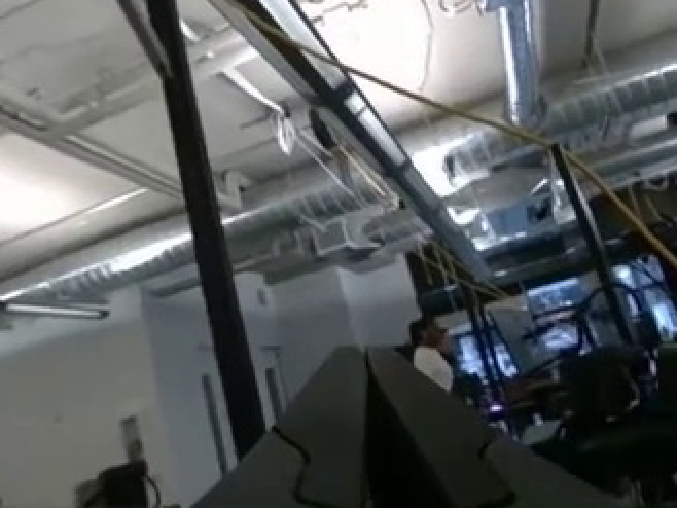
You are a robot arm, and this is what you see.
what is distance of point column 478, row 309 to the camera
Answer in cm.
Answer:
It's roughly 578.4 cm from the lens.
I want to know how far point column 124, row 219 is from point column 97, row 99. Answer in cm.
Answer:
Close to 189.9 cm.
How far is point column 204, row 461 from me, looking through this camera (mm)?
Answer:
5755 mm or so.
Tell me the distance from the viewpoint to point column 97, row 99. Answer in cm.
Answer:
Roughly 351.7 cm.
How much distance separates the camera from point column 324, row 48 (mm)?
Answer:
Its depth is about 2361 mm.
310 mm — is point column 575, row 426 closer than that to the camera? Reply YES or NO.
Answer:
NO
